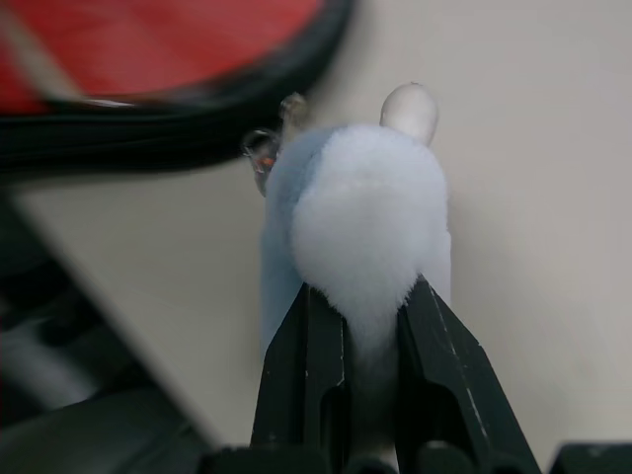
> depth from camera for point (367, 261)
6.8 centimetres
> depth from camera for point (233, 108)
16.2 centimetres
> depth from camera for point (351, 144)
7.7 centimetres
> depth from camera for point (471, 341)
6.6 centimetres
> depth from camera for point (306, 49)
17.4 centimetres
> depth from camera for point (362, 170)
7.3 centimetres
